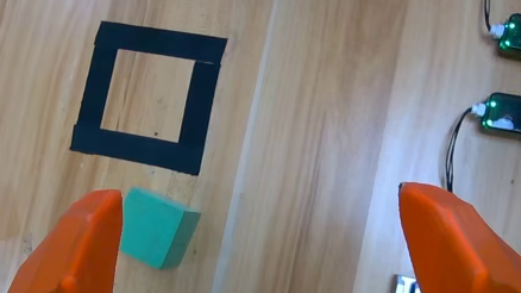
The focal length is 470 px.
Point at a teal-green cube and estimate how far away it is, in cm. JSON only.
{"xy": [157, 226], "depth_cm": 29.1}
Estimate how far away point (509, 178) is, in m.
0.292
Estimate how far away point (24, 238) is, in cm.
35.3
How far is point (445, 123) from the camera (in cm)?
30.3
